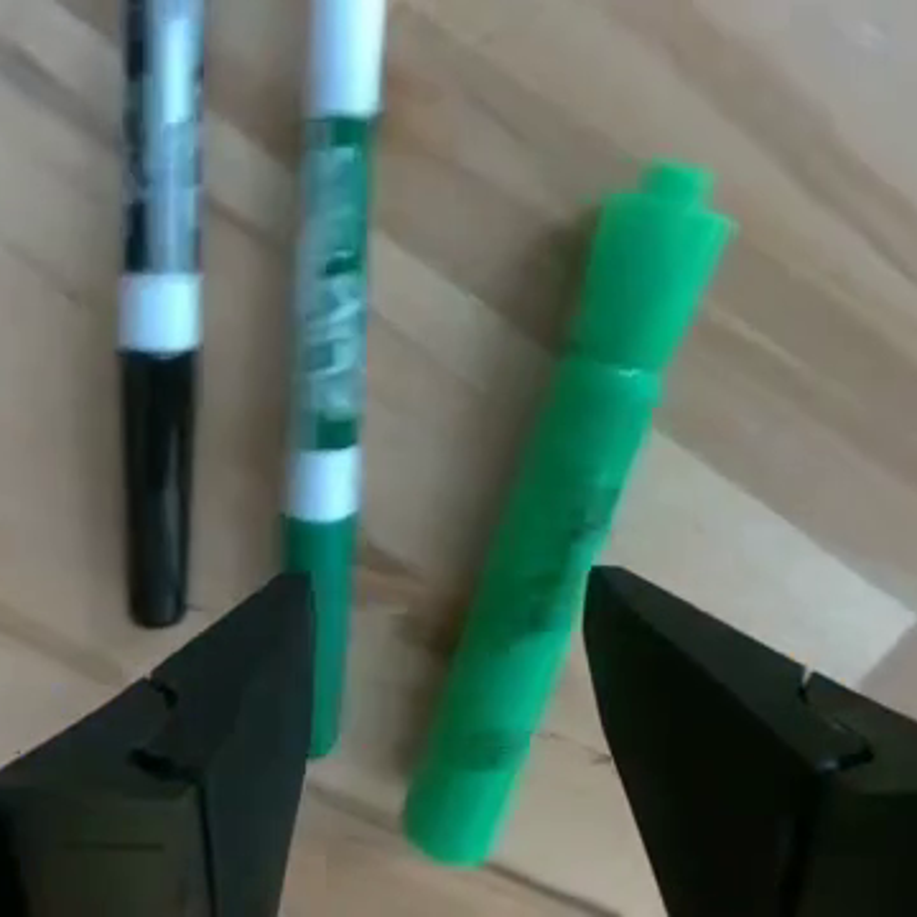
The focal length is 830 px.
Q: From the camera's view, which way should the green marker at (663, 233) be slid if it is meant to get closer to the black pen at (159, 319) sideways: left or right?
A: left
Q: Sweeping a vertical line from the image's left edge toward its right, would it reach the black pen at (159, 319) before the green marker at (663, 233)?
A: yes
